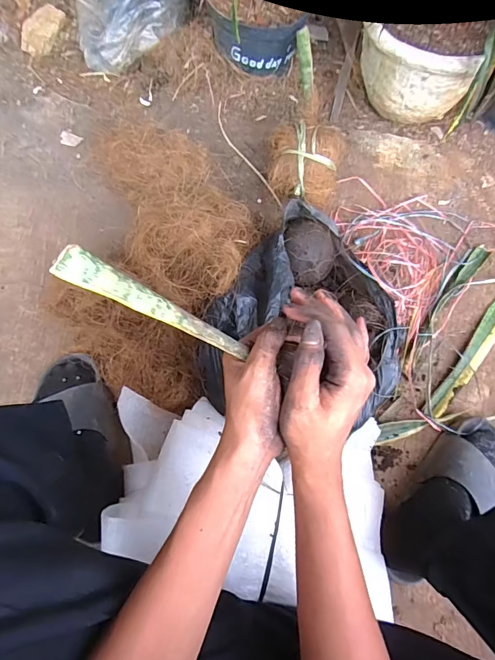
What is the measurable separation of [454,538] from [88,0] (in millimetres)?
978

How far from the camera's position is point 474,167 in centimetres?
69.5

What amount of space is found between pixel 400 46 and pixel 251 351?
1.714 feet

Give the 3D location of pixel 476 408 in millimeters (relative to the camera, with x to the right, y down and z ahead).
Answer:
(350, 120, 604)

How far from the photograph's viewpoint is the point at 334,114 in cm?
70.3

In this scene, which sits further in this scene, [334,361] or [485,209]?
[485,209]

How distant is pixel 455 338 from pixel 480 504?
0.802ft

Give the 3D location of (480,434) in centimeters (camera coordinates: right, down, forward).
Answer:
(32.9, 14.8, 55.7)

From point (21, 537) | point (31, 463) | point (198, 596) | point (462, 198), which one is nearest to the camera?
point (21, 537)

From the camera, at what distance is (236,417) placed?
0.295 m

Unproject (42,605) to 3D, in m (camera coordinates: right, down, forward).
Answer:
(-0.123, 0.166, 0.237)

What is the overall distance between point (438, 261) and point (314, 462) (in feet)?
1.604

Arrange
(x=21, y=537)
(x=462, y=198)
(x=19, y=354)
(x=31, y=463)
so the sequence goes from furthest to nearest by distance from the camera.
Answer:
(x=462, y=198) → (x=19, y=354) → (x=31, y=463) → (x=21, y=537)

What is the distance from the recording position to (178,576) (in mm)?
274

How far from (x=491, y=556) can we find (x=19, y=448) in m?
0.461

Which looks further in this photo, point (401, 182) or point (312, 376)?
point (401, 182)

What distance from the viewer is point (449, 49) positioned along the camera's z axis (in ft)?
1.921

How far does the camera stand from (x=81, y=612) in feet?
0.856

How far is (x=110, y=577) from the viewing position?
287mm

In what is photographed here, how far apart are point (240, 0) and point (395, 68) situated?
0.887 feet

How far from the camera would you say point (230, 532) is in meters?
0.294

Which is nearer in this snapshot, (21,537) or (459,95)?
(21,537)

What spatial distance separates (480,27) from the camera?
22.97 inches
